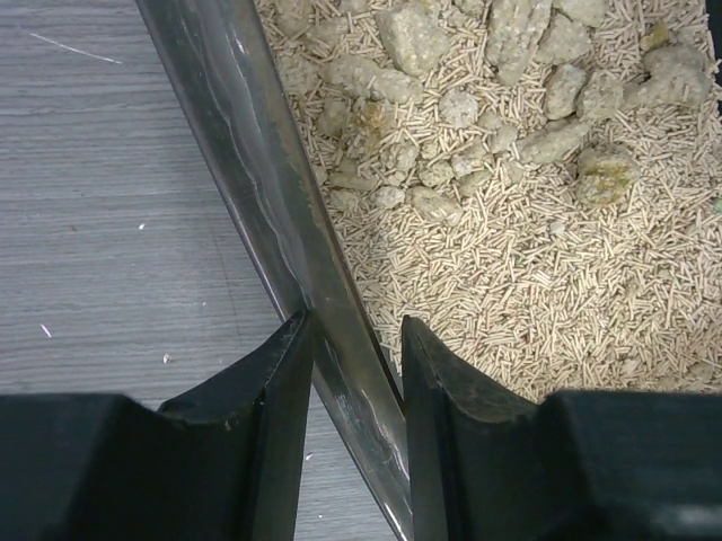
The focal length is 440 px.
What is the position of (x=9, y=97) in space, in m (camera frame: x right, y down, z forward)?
(-0.150, -0.075, 0.186)

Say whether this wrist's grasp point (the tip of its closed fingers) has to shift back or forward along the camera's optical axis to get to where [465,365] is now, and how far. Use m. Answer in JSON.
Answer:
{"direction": "back", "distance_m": 0.052}

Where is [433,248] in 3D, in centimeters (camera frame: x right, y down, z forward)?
(3.4, -1.1, 20.5)

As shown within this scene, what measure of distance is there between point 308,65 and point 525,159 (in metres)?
0.102

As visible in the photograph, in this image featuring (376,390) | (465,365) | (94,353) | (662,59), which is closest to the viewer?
(465,365)

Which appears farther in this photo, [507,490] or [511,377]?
[511,377]

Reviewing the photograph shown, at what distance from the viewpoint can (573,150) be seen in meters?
0.199

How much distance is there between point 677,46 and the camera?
0.185 metres

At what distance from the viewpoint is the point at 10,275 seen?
0.201m

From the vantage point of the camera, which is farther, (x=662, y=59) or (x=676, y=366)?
(x=676, y=366)

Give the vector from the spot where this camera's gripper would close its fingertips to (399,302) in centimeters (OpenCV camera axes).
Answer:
(2.1, -0.3, 6.3)

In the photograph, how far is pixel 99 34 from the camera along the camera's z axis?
0.185 m

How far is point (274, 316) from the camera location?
21.6 centimetres

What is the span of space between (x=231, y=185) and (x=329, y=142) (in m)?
0.081

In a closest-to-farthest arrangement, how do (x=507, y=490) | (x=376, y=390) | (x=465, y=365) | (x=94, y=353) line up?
(x=507, y=490), (x=465, y=365), (x=376, y=390), (x=94, y=353)

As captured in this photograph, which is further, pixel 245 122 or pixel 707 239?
pixel 707 239

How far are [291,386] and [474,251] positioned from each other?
13.1cm

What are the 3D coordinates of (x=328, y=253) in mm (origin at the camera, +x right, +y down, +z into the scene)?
(-9, -5, 119)

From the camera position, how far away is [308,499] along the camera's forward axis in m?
0.238

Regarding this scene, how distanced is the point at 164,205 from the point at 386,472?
149 millimetres

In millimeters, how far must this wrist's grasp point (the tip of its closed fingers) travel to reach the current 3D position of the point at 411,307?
68

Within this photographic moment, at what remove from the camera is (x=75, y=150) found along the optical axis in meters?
0.193

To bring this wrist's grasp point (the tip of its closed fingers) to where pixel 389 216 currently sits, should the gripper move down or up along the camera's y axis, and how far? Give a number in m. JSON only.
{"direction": "up", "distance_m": 0.042}

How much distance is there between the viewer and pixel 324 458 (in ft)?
0.768

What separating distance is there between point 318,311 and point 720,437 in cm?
10.1

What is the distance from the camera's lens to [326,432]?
23.1 centimetres

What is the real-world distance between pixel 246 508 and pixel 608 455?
0.190 ft
